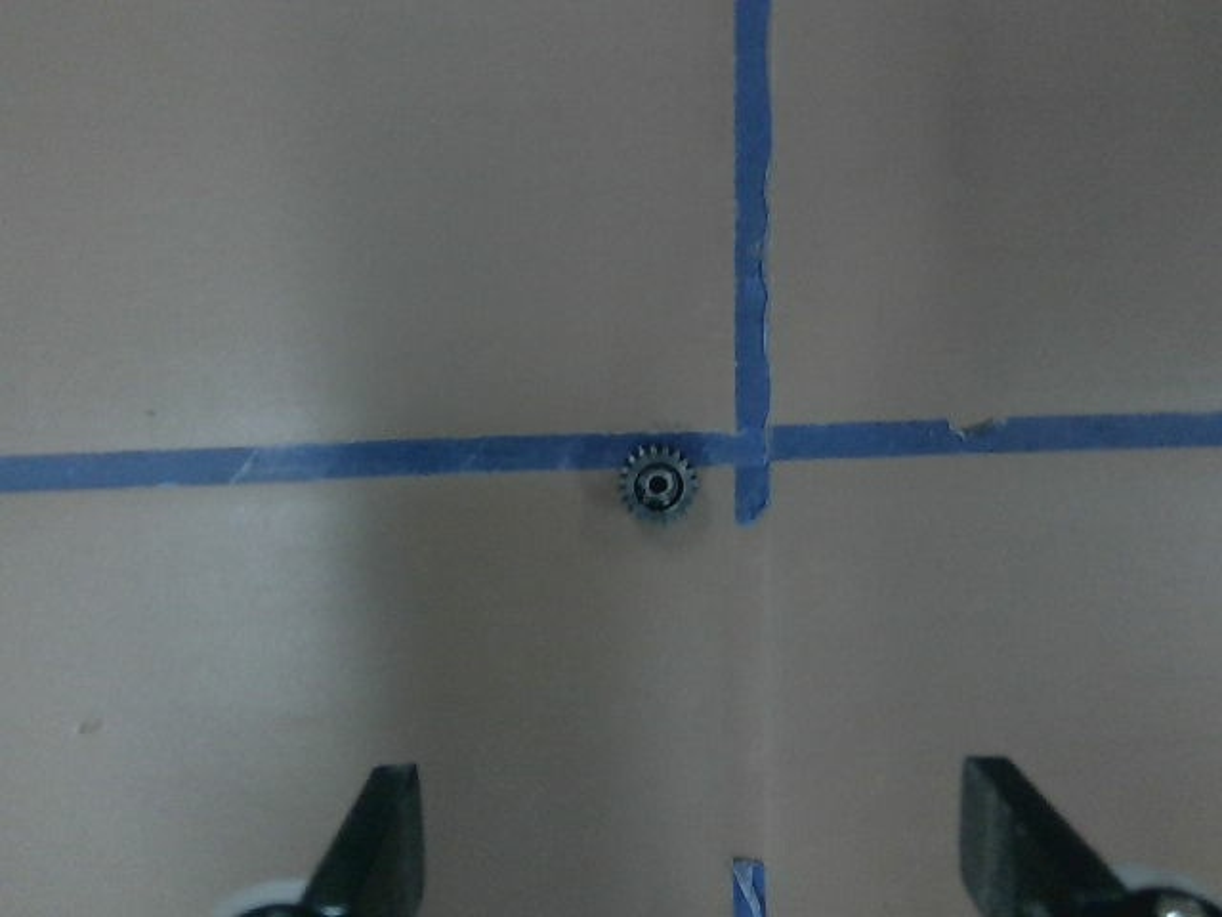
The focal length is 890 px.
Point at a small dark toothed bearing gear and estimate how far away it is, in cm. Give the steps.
Pixel: (659, 486)
Opposite edges: (640, 517), (674, 449)
Span in pixels = √((674 − 640)² + (517 − 449)²) = 76 px
Actual span ≈ 2.2 cm
Depth = focal length × actual span ÷ span in pixels = 890 × 2.2 ÷ 76 = 25.8 cm
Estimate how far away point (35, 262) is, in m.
0.235
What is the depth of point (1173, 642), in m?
0.257
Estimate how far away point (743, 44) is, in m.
0.229
